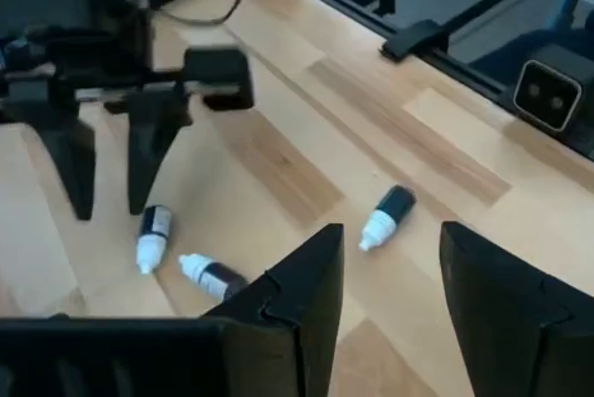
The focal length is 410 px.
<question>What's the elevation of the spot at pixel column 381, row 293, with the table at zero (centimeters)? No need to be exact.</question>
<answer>0 centimeters</answer>
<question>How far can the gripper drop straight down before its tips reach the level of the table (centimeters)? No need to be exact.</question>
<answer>14 centimeters</answer>
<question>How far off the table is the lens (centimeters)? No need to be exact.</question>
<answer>24 centimeters</answer>
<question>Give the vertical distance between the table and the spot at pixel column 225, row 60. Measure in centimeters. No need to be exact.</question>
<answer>9 centimeters</answer>
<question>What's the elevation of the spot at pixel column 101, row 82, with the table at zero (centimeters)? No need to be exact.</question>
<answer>9 centimeters</answer>
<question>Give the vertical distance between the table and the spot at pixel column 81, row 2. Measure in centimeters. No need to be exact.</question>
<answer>15 centimeters</answer>
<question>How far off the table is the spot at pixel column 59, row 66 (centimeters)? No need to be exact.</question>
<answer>10 centimeters</answer>
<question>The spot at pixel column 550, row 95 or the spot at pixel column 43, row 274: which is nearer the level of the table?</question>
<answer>The spot at pixel column 43, row 274</answer>
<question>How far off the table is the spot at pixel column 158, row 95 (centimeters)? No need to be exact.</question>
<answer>8 centimeters</answer>
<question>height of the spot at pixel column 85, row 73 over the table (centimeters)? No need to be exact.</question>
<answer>10 centimeters</answer>
